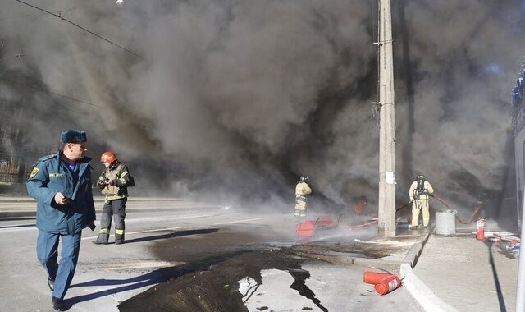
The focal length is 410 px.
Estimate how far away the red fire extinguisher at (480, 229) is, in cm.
737.1
